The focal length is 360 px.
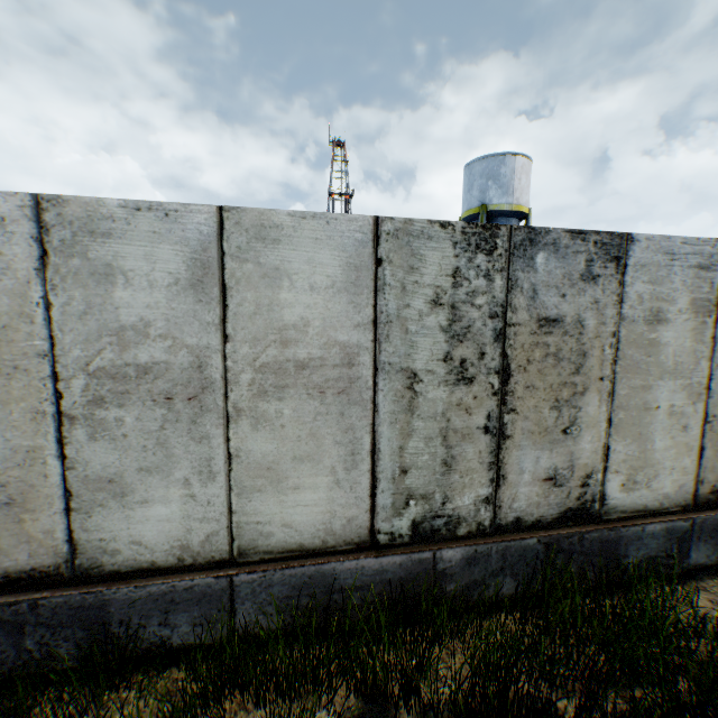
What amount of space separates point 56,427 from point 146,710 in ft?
7.36

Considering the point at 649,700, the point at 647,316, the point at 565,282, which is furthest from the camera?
the point at 647,316

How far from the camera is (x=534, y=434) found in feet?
11.5

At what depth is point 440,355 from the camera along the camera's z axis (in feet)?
10.5

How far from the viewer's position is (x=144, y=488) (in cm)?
286

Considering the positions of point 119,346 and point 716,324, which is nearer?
point 119,346

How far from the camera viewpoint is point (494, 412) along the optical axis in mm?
3391

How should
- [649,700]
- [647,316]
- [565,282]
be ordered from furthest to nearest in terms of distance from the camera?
1. [647,316]
2. [565,282]
3. [649,700]

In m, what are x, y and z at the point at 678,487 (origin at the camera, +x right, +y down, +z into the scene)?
(3.51, 1.41, 3.95)

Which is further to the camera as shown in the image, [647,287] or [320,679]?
[647,287]

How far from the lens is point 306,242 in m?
2.88

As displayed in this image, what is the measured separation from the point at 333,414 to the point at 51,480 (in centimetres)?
219

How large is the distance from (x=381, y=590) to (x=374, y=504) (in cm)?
84

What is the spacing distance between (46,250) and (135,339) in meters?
0.82

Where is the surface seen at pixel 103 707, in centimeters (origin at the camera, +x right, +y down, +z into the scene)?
(-195, 266, 274)

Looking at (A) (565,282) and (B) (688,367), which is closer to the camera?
(A) (565,282)

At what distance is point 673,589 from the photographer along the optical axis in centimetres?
380

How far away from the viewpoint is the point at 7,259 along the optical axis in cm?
250

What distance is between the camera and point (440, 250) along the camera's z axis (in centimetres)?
310

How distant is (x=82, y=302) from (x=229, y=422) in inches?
54.1

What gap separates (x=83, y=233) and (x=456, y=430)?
336cm

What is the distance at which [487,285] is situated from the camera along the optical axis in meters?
3.22

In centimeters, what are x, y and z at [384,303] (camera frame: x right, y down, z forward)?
(22, -47, 306)
